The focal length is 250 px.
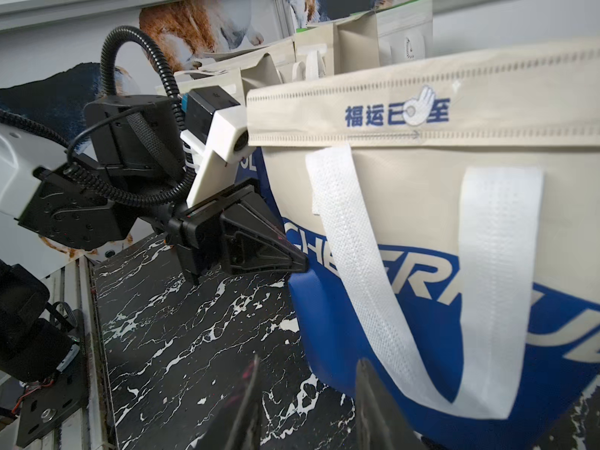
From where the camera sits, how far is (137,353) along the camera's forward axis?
366mm

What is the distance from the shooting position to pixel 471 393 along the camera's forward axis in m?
0.12

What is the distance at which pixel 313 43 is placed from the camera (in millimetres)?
316

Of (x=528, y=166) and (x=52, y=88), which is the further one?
(x=52, y=88)

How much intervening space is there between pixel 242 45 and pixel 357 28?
1.679ft

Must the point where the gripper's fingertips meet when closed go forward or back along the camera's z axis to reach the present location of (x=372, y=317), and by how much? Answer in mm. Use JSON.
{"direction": "forward", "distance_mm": 37}

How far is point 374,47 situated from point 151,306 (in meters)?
0.49

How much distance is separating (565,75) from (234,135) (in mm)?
161

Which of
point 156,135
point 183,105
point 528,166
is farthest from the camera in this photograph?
point 156,135

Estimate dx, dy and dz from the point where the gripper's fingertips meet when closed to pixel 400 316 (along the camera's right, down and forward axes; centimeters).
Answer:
(4.6, -0.9, 3.0)

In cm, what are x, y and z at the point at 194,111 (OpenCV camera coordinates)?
(-7.5, -7.6, 18.5)

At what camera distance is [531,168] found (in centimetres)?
7.8

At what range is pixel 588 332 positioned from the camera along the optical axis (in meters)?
0.09

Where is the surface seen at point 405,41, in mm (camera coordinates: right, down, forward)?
(161, -259, 377)

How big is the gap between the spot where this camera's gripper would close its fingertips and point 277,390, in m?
0.21

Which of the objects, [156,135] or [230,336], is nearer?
[156,135]

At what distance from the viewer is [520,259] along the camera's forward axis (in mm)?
82

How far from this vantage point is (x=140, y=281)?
0.49 m

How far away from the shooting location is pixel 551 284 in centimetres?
8.6

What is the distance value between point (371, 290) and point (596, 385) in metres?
0.25

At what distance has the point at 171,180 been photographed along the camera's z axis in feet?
0.79

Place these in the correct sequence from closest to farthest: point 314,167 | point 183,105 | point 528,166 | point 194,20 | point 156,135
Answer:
point 528,166 < point 314,167 < point 183,105 < point 156,135 < point 194,20

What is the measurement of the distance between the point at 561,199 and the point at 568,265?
22mm

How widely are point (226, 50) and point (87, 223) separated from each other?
617mm

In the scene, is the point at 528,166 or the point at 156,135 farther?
the point at 156,135

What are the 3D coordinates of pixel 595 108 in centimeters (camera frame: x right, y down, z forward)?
(8.1, -3.0, 6.6)

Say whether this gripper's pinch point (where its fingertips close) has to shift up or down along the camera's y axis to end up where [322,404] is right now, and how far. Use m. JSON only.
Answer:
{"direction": "down", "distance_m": 0.115}
